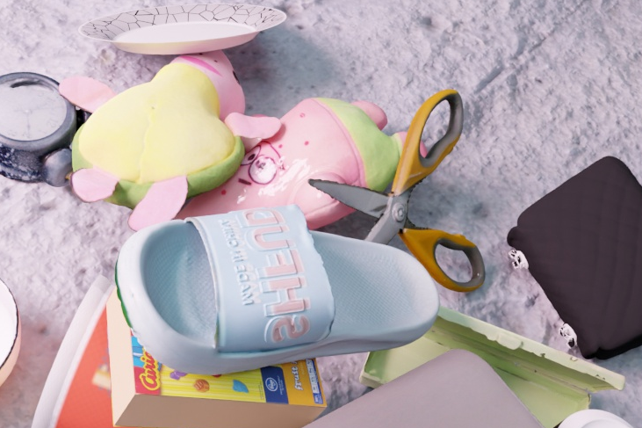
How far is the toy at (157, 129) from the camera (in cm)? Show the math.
Edges: (71, 165), (282, 123)
Actual span across the line of sight: about 17.8 cm
Span in pixels = sqrt((282 - 71)^2 + (165 - 123)^2) = 215 px
Focal length: about 810 px
Depth = focal length * actual span / span in pixels = 810 * 17.8 / 215 = 67.1 cm
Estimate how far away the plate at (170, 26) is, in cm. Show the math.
Edges: (81, 32), (286, 19)
Actual span across the line of sight: about 18.9 cm
Span in pixels = sqrt((286 - 81)^2 + (32 - 19)^2) = 205 px
Depth = focal length * actual span / span in pixels = 810 * 18.9 / 205 = 74.7 cm
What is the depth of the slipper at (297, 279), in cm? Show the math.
Edges: (123, 314), (426, 271)
Actual span across the line of sight: about 19.5 cm
Span in pixels = sqrt((426 - 123)^2 + (314 - 271)^2) = 306 px
Depth = focal length * actual span / span in pixels = 810 * 19.5 / 306 = 51.6 cm
